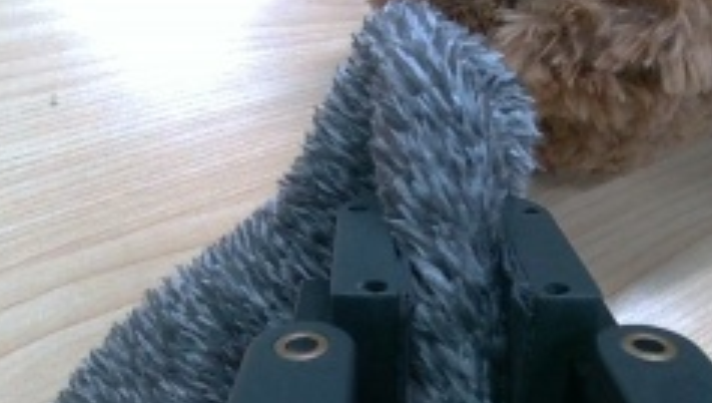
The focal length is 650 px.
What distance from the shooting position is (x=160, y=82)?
0.831 feet

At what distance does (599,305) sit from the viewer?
0.080m

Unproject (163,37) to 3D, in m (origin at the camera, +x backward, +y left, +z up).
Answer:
(-0.272, 0.076, 0.065)

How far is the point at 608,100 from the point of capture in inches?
7.34

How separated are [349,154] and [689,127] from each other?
13.1 cm

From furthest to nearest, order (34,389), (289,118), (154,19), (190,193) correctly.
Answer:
(154,19) → (289,118) → (190,193) → (34,389)

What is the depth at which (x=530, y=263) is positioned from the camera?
0.287ft

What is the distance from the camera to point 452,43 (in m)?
0.115

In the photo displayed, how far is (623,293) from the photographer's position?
20.6 cm

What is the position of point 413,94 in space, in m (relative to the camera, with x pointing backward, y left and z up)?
(-0.105, -0.009, 0.017)

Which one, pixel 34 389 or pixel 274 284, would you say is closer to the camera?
pixel 274 284

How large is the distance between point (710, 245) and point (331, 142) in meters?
0.165

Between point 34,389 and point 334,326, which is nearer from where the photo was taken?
point 334,326

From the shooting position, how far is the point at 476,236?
0.096m

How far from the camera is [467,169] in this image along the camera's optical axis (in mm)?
100

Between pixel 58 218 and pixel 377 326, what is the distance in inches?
6.14

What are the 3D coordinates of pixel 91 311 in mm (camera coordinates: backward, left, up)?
(-185, 74, -31)

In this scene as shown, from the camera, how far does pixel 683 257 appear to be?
218 mm

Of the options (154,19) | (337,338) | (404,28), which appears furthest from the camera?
(154,19)

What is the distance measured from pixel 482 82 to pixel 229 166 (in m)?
0.132

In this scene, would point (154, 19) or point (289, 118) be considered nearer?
point (289, 118)

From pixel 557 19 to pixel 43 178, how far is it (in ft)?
0.544

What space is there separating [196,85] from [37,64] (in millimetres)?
58
